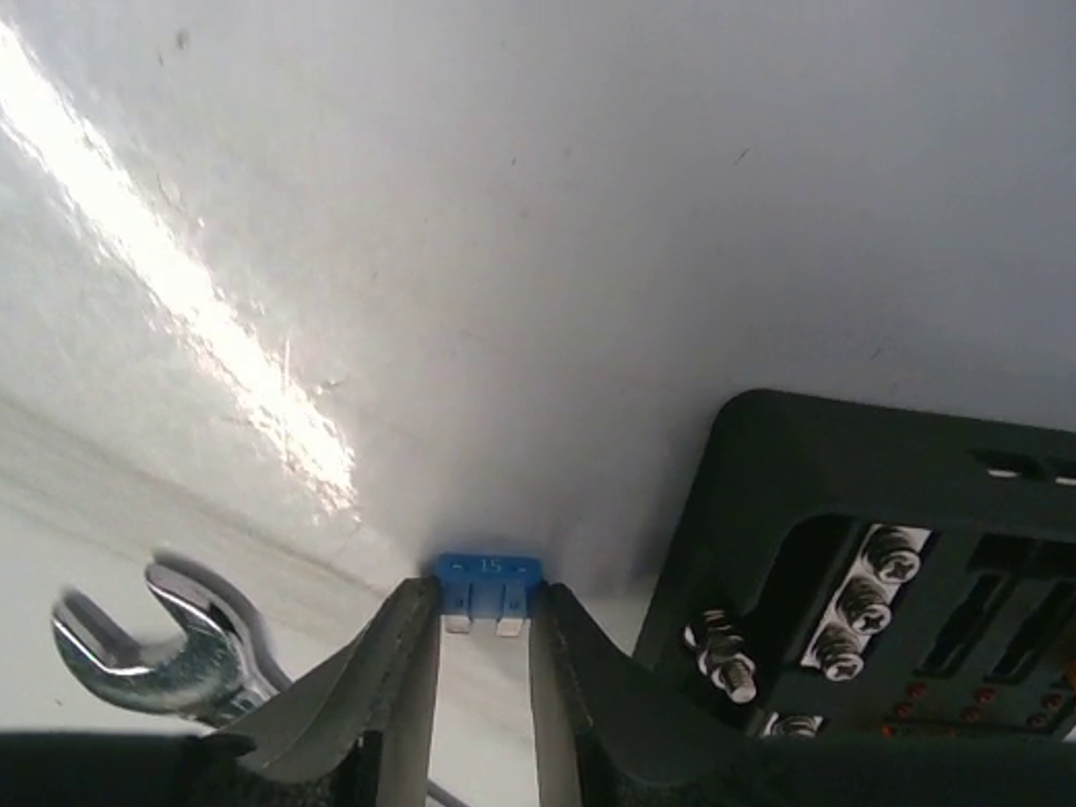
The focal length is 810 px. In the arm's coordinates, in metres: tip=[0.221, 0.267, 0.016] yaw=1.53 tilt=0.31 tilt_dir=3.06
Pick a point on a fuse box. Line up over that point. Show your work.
Fuse box: at (804, 442)
Spot straight below the gripper: (468, 598)
Gap right in the picture ≈ 0.050 m
Gap up in the picture ≈ 0.039 m
Picture right, in the arm's axes = (cos(yaw), sin(yaw)) = (cos(1.53), sin(1.53)) = (0.041, 0.999)
Picture up, in the arm's axes = (-sin(yaw), cos(yaw)) = (-0.999, 0.041)
Move = gap right × picture right + gap up × picture up = 0.050 × (0.041, 0.999) + 0.039 × (-0.999, 0.041) = (-0.037, 0.052) m
Goal = tip + move = (0.221, 0.267) + (-0.037, 0.052) = (0.184, 0.319) m
Length of the move = √((-0.037)² + 0.052²) = 0.064 m
Lined up before moving (within 0.02 m)? 0.064 ≥ 0.02, so no
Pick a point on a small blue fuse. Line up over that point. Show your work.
Small blue fuse: at (490, 574)
Spot straight below the gripper: (468, 598)
Gap right in the picture ≈ 0.005 m
Gap up in the picture ≈ 0.006 m
Picture right, in the arm's axes = (cos(yaw), sin(yaw)) = (cos(1.53), sin(1.53)) = (0.041, 0.999)
Picture up, in the arm's axes = (-sin(yaw), cos(yaw)) = (-0.999, 0.041)
Move = gap right × picture right + gap up × picture up = 0.005 × (0.041, 0.999) + 0.006 × (-0.999, 0.041) = (-0.006, 0.005) m
Goal = tip + move = (0.221, 0.267) + (-0.006, 0.005) = (0.215, 0.272) m
Length of the move = √((-0.006)² + 0.005²) = 0.008 m
Lined up before moving (within 0.02 m)? 0.008 < 0.02, so yes
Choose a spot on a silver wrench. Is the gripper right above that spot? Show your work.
Silver wrench: at (164, 651)
Spot straight below the gripper: (468, 598)
Gap right in the picture ≈ -0.059 m
Gap up in the picture ≈ -0.013 m
Picture right, in the arm's axes = (cos(yaw), sin(yaw)) = (cos(1.53), sin(1.53)) = (0.041, 0.999)
Picture up, in the arm's axes = (-sin(yaw), cos(yaw)) = (-0.999, 0.041)
Move = gap right × picture right + gap up × picture up = -0.059 × (0.041, 0.999) + (-0.013) × (-0.999, 0.041) = (0.011, -0.059) m
Goal = tip + move = (0.221, 0.267) + (0.011, -0.059) = (0.232, 0.208) m
Length of the move = √(0.011² + (-0.059)²) = 0.060 m
Lined up (within 0.02 m)? 0.060 ≥ 0.02, so no
